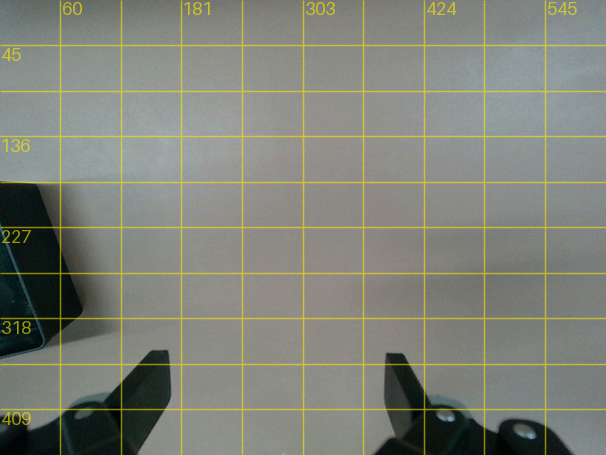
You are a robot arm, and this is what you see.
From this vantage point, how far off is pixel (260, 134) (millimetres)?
It's about 550 mm away.
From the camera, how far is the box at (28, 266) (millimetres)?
It's roughly 502 mm from the lens.
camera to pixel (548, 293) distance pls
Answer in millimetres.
Looks like 582 mm.
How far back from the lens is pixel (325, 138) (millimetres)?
About 550 mm.
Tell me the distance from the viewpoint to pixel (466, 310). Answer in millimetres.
Maybe 588 mm.
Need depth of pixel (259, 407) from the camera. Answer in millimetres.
That's 621 mm.
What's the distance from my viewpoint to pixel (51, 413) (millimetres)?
It's roughly 627 mm from the lens.
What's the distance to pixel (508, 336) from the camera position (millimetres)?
The depth is 594 mm.
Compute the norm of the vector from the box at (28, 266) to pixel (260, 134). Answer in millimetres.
roughly 374 mm
